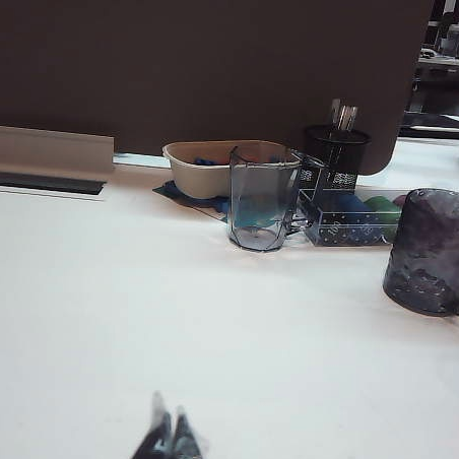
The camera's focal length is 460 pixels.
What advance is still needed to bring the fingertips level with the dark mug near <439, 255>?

11.0 in

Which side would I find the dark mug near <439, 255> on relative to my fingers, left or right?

right

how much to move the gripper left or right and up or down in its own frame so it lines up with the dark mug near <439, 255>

right by 7.8 in, down by 5.4 in

